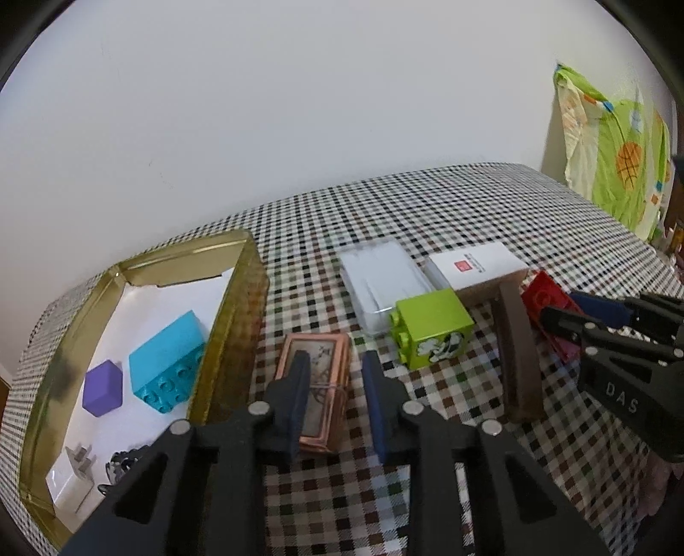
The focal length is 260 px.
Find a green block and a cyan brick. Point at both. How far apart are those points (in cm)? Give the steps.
Green block: pixel (432, 327), depth: about 13.6 cm
Cyan brick: pixel (167, 364), depth: about 14.0 cm
Difference in the image plane: about 16.4 cm
Depth difference = 14.0 - 13.6 = 0.4 cm
Straight-line distance = sqrt(difference in the image plane^2 + depth difference^2) = sqrt(16.4^2 + 0.4^2) = 16.4 cm
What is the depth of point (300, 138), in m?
0.35
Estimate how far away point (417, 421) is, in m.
0.07
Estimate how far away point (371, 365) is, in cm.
10.5
